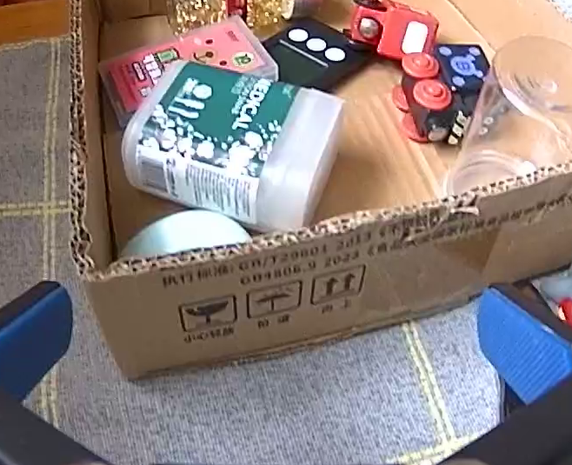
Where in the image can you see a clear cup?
[535,109]

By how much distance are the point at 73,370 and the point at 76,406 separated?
0.018 meters

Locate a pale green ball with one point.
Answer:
(183,235)

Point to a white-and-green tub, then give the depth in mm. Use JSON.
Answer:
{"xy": [231, 143], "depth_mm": 259}

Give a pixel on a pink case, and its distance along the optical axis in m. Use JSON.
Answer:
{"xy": [228, 47], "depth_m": 0.341}

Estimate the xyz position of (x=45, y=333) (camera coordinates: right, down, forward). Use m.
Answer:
(-0.049, 0.022, 0.127)

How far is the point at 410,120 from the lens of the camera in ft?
1.066

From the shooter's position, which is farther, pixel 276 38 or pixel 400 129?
pixel 276 38

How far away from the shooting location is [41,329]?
0.126m

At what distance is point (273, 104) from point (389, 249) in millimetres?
86

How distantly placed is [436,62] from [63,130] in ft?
0.670

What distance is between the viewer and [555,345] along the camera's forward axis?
0.360 ft

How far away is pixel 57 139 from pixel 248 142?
13.1 centimetres

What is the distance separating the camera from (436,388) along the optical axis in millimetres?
262

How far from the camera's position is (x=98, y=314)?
0.212 m

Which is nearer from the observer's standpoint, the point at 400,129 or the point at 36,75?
the point at 400,129

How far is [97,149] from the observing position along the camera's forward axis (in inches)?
10.71

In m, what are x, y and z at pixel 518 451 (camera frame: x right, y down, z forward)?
(0.026, 0.025, 0.067)

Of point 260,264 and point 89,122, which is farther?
point 89,122

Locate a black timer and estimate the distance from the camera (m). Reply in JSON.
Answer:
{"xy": [318, 52], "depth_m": 0.358}

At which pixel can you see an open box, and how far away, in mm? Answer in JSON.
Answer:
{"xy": [370, 274], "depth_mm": 238}

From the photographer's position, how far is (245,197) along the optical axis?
0.851 feet

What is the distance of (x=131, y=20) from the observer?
15.38 inches
